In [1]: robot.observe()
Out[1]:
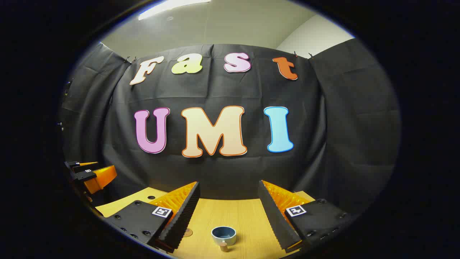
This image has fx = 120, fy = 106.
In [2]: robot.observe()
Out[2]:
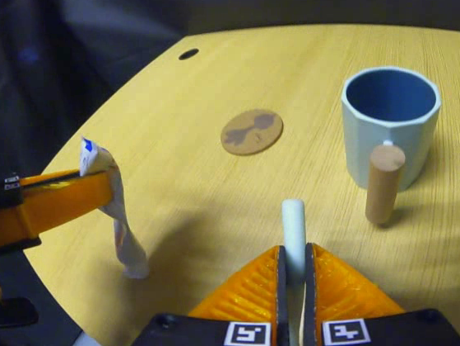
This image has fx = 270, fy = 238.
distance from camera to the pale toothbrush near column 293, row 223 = 0.140m
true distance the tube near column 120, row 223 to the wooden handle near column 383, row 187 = 0.197m
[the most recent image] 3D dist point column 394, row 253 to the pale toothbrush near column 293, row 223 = 0.109m
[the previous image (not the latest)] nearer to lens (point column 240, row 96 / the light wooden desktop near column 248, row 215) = the light wooden desktop near column 248, row 215
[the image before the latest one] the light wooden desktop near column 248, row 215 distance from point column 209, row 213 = 0.193m
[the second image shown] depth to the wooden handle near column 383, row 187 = 0.138m
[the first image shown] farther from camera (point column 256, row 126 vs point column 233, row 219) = point column 256, row 126
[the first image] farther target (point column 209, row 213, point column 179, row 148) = point column 179, row 148
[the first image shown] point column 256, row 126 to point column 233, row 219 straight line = 0.569m
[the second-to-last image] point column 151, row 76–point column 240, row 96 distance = 0.667m
